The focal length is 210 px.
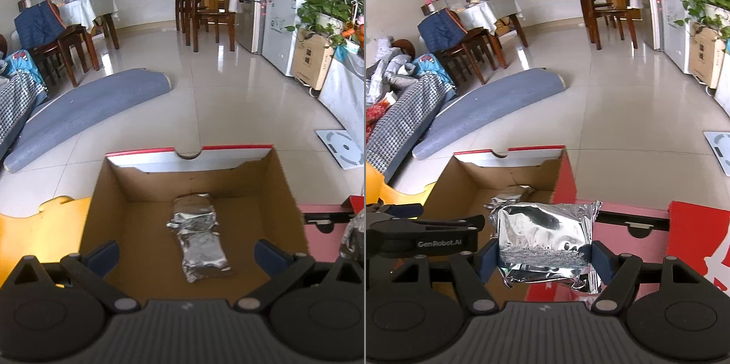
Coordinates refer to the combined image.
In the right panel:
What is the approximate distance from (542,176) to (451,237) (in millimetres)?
254

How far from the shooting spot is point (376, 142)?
0.915 metres

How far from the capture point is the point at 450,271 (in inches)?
2.99

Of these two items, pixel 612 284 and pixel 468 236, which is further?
pixel 468 236

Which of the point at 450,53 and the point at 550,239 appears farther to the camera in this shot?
the point at 450,53

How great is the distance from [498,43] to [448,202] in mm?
1912

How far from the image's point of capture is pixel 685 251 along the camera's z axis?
240 mm

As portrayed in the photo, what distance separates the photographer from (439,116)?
1339 millimetres

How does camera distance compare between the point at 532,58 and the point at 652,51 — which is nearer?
the point at 652,51

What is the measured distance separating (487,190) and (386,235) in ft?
1.178

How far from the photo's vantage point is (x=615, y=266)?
0.090 metres

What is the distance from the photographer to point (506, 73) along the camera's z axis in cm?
170.3

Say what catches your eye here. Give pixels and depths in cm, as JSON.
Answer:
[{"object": "foil packet", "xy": [546, 241], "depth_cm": 12.6}]

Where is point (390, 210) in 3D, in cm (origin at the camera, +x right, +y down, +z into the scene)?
(-18.7, 3.2, 19.5)

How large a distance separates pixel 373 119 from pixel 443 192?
116.9 cm

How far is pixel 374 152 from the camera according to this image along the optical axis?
899 mm

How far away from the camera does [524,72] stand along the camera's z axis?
1.327 metres

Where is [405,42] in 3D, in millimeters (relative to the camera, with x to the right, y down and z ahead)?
(-1207, -1234, 1175)
